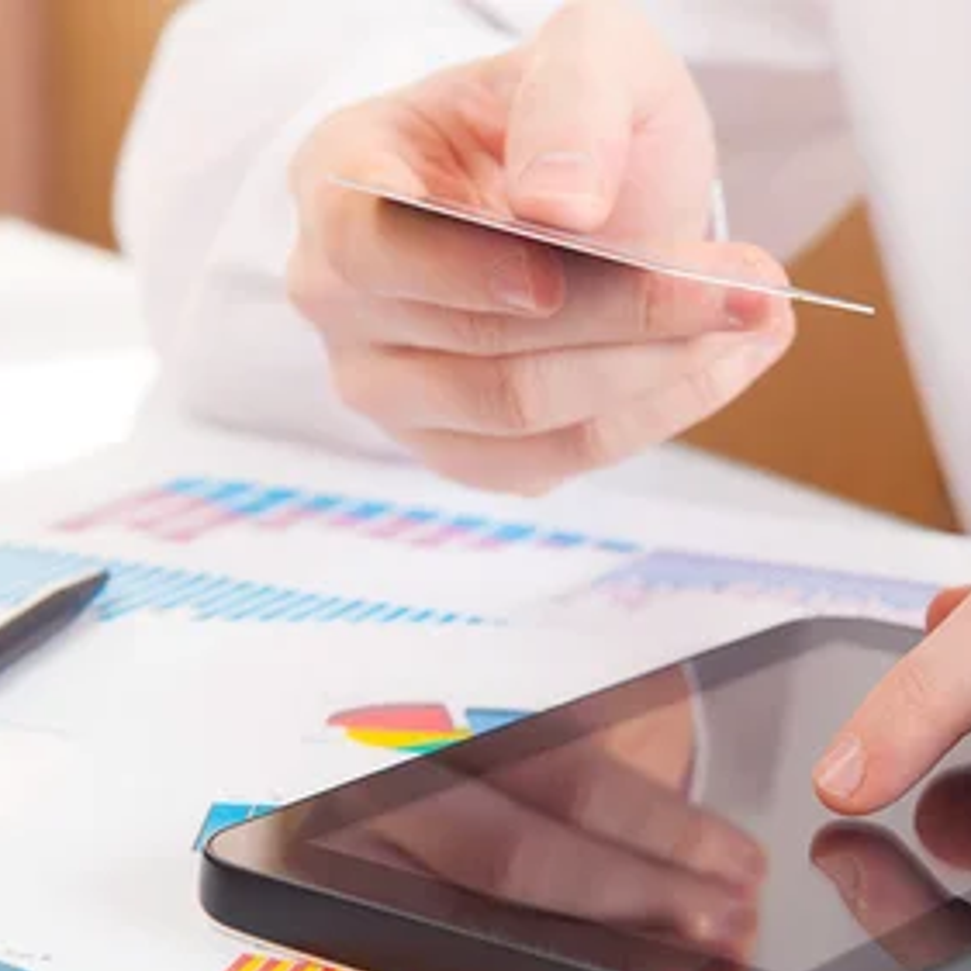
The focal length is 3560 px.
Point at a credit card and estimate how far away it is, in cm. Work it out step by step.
Pixel: (596, 247)
Edge pixels: (333, 177), (872, 309)
Size in the image = √((872 - 333)² + (309 - 177)²) = 555 px
True size ≈ 9.0 cm
Depth = focal length × true size / size in the image = 3560 × 9.0 / 555 = 57.7 cm
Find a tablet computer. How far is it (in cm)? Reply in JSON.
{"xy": [706, 862], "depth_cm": 52.7}
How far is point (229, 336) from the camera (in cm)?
84.8
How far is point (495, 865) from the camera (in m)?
0.52
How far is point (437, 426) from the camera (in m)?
0.75
